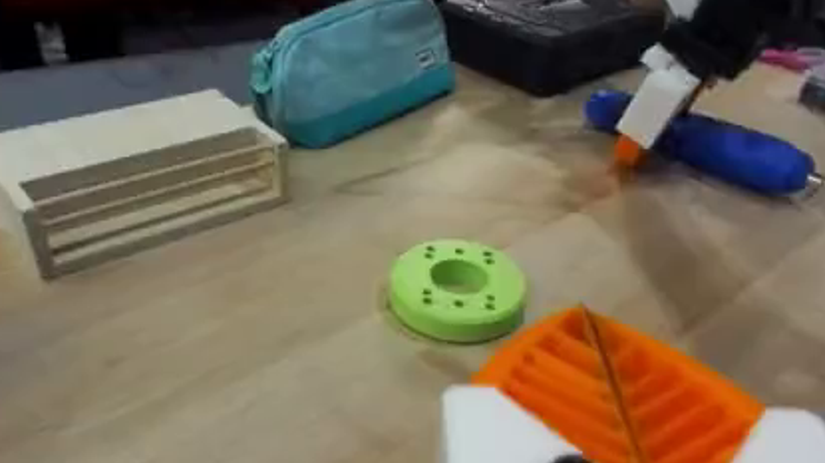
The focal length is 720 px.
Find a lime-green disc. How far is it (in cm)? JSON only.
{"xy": [458, 283], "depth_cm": 47.9}
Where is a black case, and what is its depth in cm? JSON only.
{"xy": [559, 34], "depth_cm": 73.5}
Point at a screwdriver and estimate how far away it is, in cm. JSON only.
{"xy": [744, 157], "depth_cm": 60.6}
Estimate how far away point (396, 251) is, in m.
0.514
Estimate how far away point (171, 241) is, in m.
0.503
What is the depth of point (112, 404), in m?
0.380
